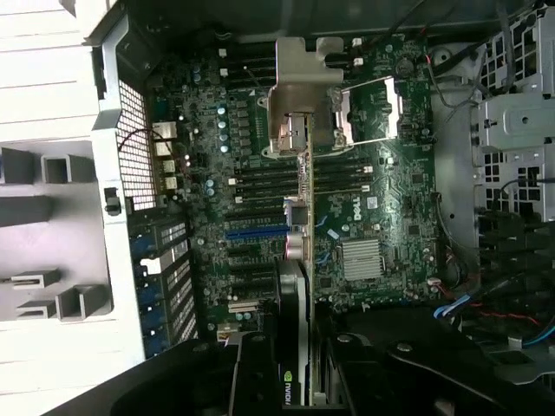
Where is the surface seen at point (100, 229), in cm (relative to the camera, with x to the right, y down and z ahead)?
(-20.7, 2.0, 39.9)

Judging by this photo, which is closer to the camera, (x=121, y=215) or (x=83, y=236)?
(x=121, y=215)

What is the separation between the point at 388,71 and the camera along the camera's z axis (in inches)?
14.87

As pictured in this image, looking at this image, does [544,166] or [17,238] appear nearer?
[544,166]

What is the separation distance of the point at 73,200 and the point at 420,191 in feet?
1.318

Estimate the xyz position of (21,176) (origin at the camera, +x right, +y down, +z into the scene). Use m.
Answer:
(-0.283, -0.040, 0.374)

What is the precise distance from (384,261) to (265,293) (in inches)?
5.55

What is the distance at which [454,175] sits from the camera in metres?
0.400

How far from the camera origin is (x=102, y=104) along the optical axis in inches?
9.60

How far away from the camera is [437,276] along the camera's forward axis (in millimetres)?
396

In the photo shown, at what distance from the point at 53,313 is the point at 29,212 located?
4.67 inches

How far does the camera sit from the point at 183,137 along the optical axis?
37.7 cm

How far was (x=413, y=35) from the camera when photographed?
376mm

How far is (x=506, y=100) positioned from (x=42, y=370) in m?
0.586

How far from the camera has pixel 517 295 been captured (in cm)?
32.7

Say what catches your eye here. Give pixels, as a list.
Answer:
- gpu (300, 186)

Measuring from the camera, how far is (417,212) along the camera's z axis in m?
0.390

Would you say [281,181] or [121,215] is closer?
[121,215]
